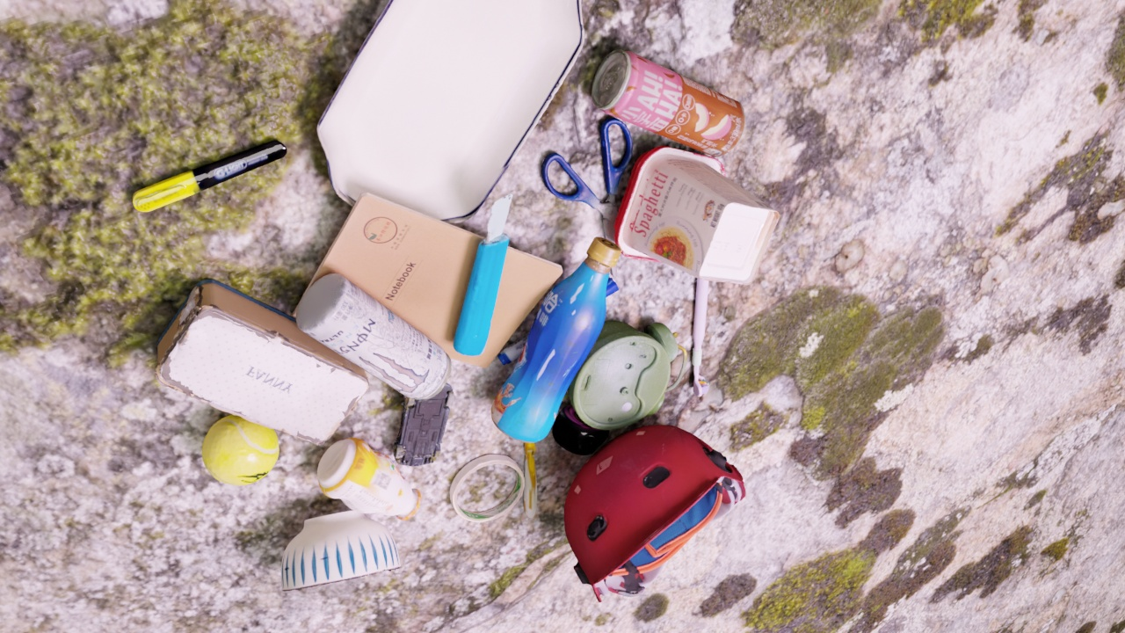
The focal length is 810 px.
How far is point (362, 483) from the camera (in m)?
0.781
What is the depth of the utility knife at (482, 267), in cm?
73.7
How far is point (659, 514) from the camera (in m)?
0.823
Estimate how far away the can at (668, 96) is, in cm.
75.6
